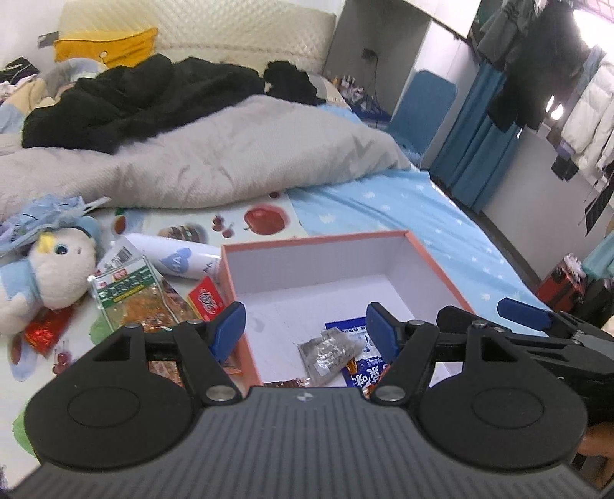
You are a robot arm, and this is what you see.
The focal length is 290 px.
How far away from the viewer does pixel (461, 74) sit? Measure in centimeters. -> 170.9 cm.
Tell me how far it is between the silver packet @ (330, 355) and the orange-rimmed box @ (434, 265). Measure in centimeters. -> 23.5 cm.
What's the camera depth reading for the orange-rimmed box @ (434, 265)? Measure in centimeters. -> 45.6 cm.
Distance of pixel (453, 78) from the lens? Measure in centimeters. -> 171.0 cm.
